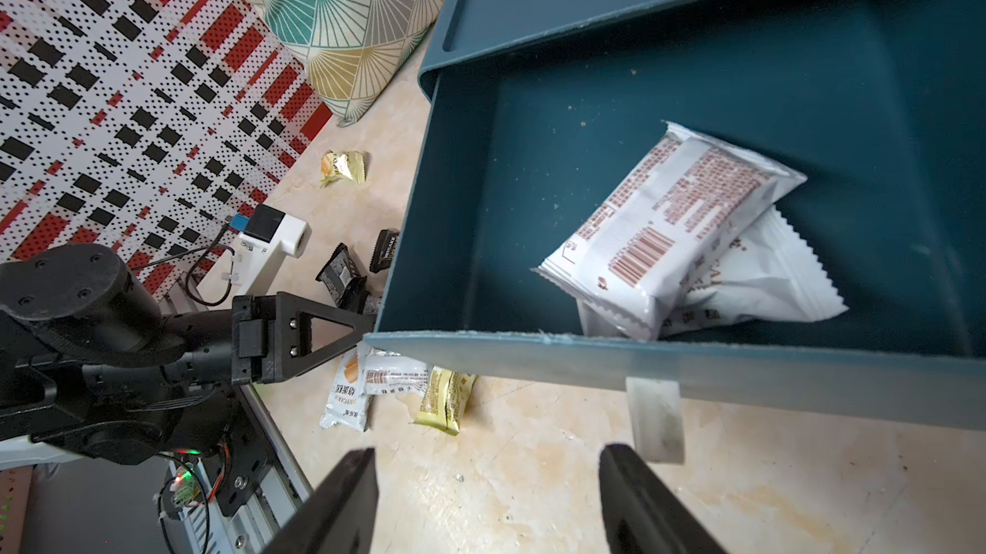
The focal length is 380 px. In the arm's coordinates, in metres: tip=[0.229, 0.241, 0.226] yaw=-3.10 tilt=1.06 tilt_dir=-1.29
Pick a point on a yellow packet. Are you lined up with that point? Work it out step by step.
Yellow packet: pixel (447, 393)
Going straight down, the gripper lands at: (604, 500)
Gap right in the image ≈ -0.116 m
Gap up in the image ≈ 0.074 m
Image right, in the arm's axes = (cos(yaw), sin(yaw)) = (cos(-3.10), sin(-3.10)) = (-0.999, -0.042)
Image up, in the arm's axes = (-sin(yaw), cos(yaw)) = (0.042, -0.999)
Move = gap right × image right + gap up × image up = -0.116 × (-0.999, -0.042) + 0.074 × (0.042, -0.999) = (0.119, -0.069) m
Goal = tip + move = (0.229, 0.241) + (0.119, -0.069) = (0.348, 0.172) m
Distance to move = √(0.119² + (-0.069)²) = 0.138 m
Lined up (within 0.02 m)? 0.138 ≥ 0.02, so no
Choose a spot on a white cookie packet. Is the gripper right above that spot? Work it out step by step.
White cookie packet: pixel (767, 281)
Going straight down, the gripper lands at: (604, 500)
Gap right in the image ≈ 0.087 m
Gap up in the image ≈ 0.057 m
Image right, in the arm's axes = (cos(yaw), sin(yaw)) = (cos(-3.10), sin(-3.10)) = (-0.999, -0.042)
Image up, in the arm's axes = (-sin(yaw), cos(yaw)) = (0.042, -0.999)
Move = gap right × image right + gap up × image up = 0.087 × (-0.999, -0.042) + 0.057 × (0.042, -0.999) = (-0.085, -0.061) m
Goal = tip + move = (0.229, 0.241) + (-0.085, -0.061) = (0.144, 0.180) m
Distance to move = √((-0.085)² + (-0.061)²) = 0.105 m
Lined up (within 0.02 m)? 0.105 ≥ 0.02, so no
